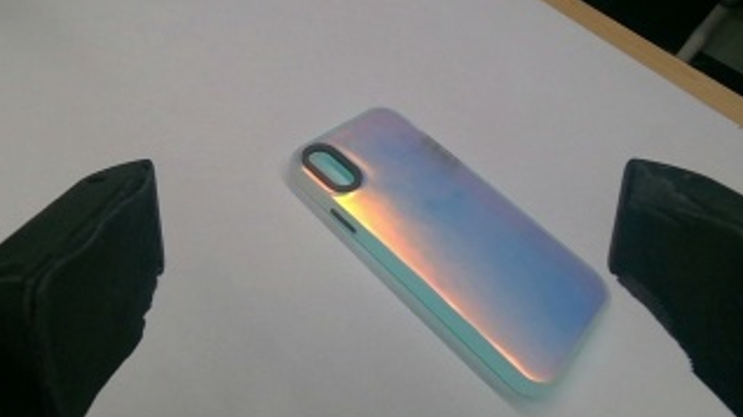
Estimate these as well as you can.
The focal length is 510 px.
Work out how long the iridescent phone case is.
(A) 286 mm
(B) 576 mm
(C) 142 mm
(C) 142 mm
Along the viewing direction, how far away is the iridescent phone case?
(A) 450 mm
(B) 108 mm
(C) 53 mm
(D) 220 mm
(D) 220 mm
